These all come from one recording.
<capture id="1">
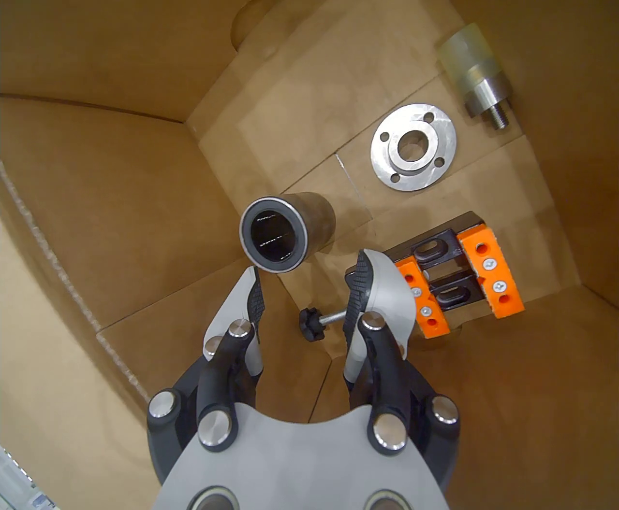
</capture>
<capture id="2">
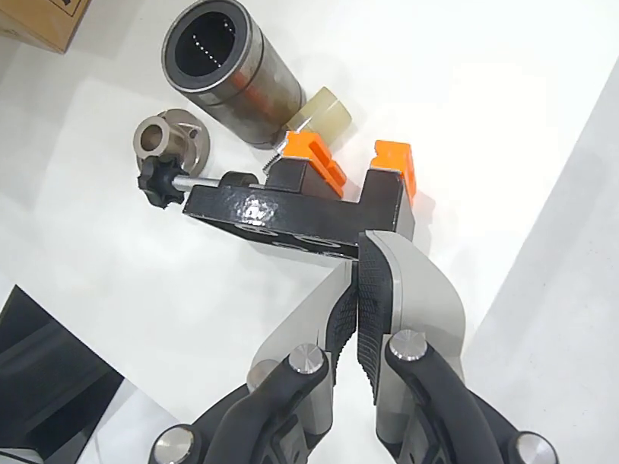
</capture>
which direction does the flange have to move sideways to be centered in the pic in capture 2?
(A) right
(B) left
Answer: A
